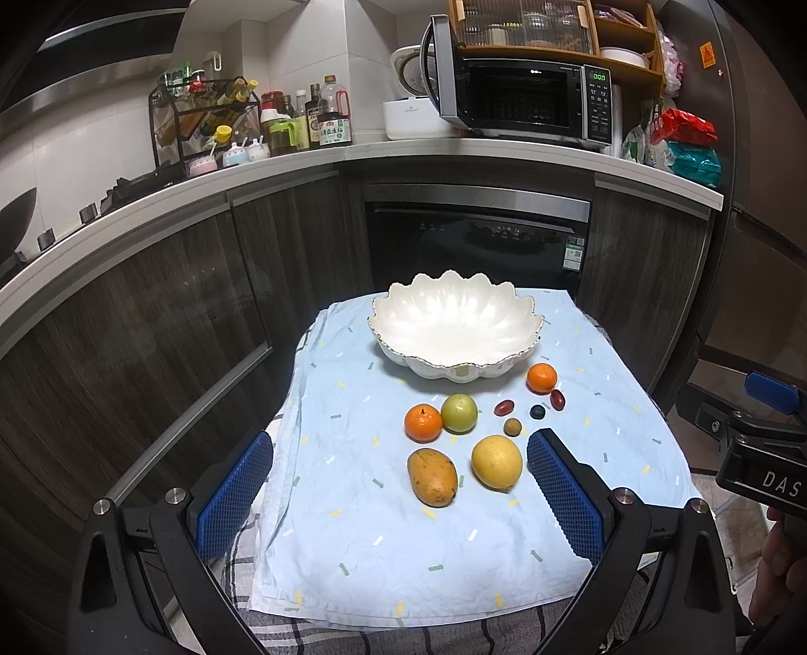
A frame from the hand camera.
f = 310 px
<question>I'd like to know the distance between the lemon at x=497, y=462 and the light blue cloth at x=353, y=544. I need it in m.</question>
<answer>0.169 m or so.</answer>
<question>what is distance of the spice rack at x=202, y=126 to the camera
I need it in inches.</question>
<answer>26.0 in from the camera.</answer>
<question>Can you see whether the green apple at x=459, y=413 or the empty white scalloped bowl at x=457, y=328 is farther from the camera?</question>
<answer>The empty white scalloped bowl is more distant.</answer>
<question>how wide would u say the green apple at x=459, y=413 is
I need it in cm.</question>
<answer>Approximately 4.6 cm.</answer>
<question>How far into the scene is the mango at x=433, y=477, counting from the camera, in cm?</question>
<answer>Looks like 29.3 cm.</answer>
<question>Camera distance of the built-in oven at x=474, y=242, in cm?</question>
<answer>Around 73.2 cm.</answer>
